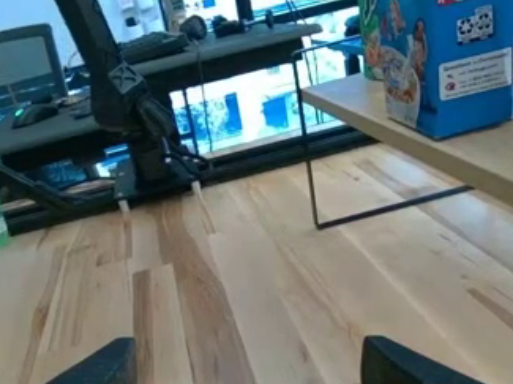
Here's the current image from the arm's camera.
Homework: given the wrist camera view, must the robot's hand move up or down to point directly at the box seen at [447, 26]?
Camera frame says up.
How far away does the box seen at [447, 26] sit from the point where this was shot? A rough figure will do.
The depth is 246 millimeters.
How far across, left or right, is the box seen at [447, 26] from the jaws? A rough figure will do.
Just about 105 millimeters right.
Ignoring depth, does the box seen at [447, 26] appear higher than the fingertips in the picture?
Yes.
